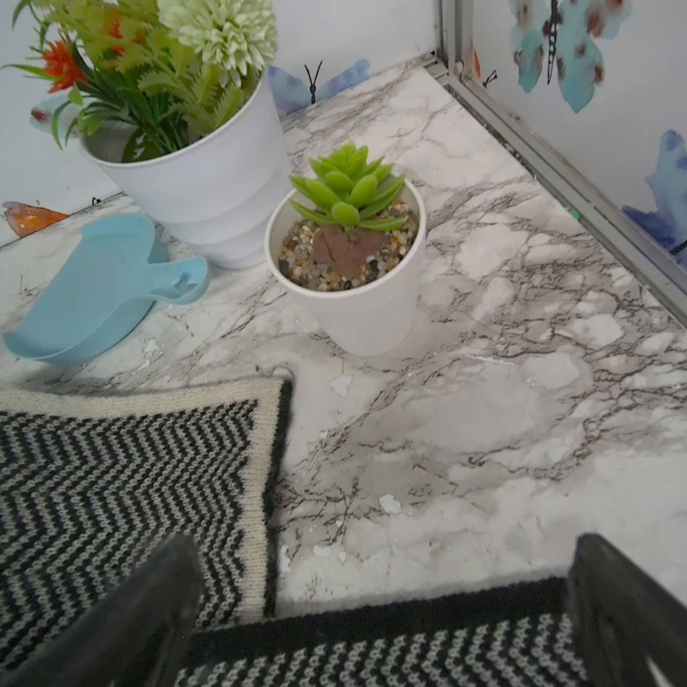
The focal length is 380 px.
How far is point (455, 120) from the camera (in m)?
0.38
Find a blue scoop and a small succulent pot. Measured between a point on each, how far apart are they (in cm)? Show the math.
Blue scoop: pixel (115, 275), depth ≈ 34.1 cm
Small succulent pot: pixel (363, 311), depth ≈ 20.8 cm
Difference across the image ≈ 22.8 cm
Depth difference = 34.1 − 20.8 = 13.3 cm
Distance = √(difference across the image² + depth difference²) = √(22.8² + 13.3²) = 26.4 cm
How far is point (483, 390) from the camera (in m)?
0.25
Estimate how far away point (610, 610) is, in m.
0.08
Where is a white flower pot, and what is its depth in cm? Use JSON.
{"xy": [210, 189], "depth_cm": 25.0}
